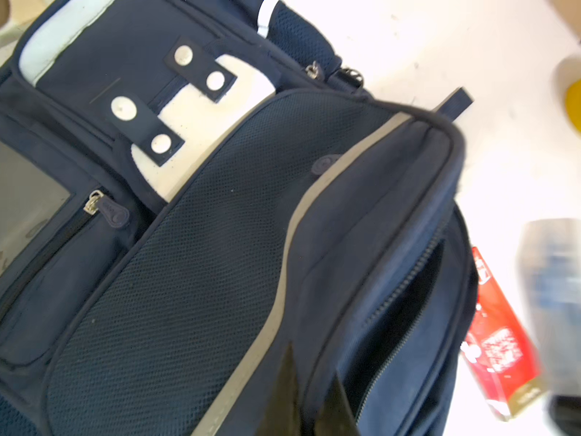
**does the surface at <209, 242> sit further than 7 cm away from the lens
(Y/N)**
Y

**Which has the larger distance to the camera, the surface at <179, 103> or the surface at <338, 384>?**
surface at <179, 103>

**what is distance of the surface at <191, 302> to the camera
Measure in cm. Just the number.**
14.3

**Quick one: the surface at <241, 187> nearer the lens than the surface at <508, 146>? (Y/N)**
Y

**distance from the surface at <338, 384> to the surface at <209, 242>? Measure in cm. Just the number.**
10.9

